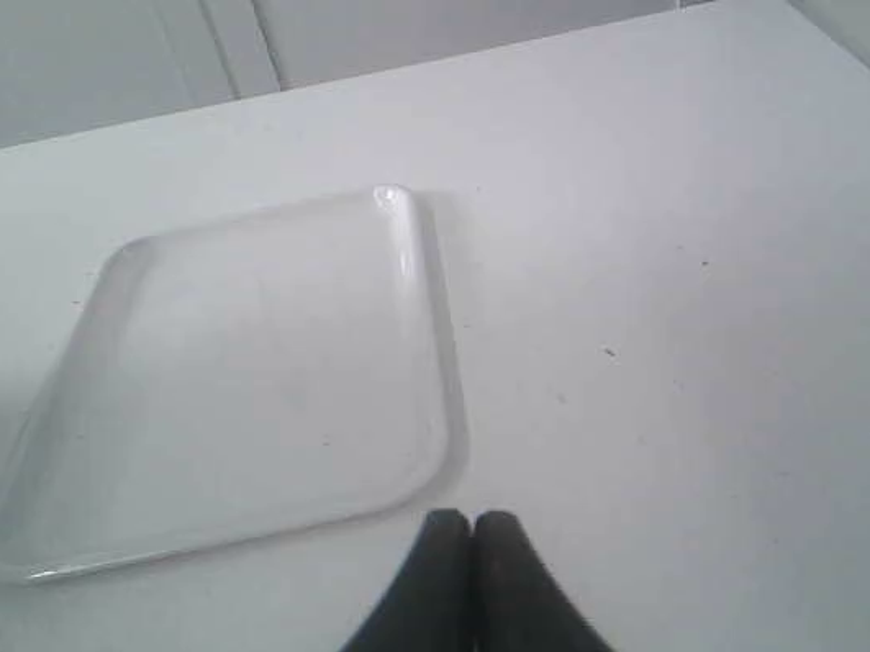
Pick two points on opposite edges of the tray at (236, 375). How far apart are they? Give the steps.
Physical size ≈ 20.3 cm
Edge pixels: (23, 426), (451, 335)
Apparent size = √((451 - 23)² + (426 - 335)²) = 438 px
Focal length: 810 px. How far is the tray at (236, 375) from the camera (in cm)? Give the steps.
Depth = focal length × physical size / apparent size = 810 × 20.3 / 438 = 37.5 cm
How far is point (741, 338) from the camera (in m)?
0.340
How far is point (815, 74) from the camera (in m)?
0.508
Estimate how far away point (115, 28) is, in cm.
58.8
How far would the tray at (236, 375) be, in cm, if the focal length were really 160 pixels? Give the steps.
Depth = focal length × physical size / apparent size = 160 × 20.3 / 438 = 7.4 cm
